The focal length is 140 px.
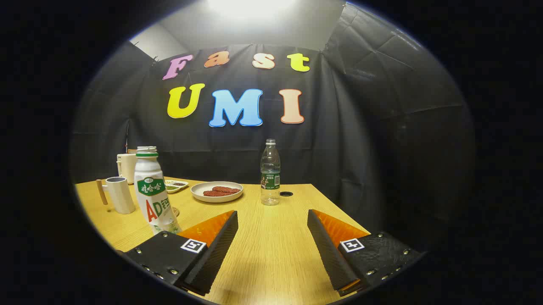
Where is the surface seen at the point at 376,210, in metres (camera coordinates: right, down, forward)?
(0.555, 0.328, 0.556)

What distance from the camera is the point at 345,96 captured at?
754 millimetres

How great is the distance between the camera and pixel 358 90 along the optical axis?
0.663m

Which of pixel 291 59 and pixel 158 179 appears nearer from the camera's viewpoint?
pixel 158 179

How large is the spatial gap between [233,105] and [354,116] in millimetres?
777

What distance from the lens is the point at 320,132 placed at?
2.822ft

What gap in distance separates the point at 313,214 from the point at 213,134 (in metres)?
0.868

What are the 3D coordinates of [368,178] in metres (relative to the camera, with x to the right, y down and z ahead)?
(0.520, 0.128, 0.636)

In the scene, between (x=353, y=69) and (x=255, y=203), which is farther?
(x=353, y=69)

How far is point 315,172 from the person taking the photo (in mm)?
892

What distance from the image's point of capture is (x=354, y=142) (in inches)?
28.53

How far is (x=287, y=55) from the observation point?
0.828 meters

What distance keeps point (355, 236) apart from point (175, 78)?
148.1 centimetres

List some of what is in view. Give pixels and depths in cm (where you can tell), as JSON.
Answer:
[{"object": "white juice bottle", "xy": [151, 190]}, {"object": "white kettle", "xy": [126, 166]}, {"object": "wooden table", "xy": [272, 254], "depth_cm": 17.6}, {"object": "clear water bottle", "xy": [270, 171]}, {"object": "small tray", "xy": [175, 185], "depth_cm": 49.3}, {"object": "white cup", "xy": [120, 194]}]

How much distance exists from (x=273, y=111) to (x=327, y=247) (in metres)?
0.884

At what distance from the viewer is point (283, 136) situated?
0.868 meters

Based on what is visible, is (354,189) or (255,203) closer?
(255,203)

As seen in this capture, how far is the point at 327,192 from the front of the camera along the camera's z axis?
84.7 centimetres
